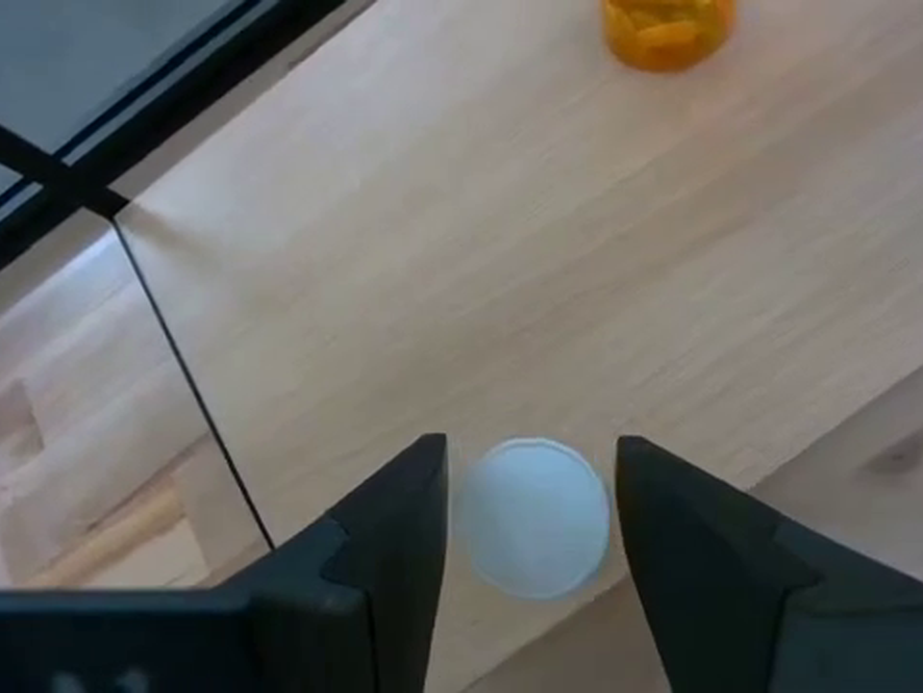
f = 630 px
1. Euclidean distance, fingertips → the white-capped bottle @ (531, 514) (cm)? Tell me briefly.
The distance separating the white-capped bottle @ (531, 514) from the fingertips is 1 centimetre.
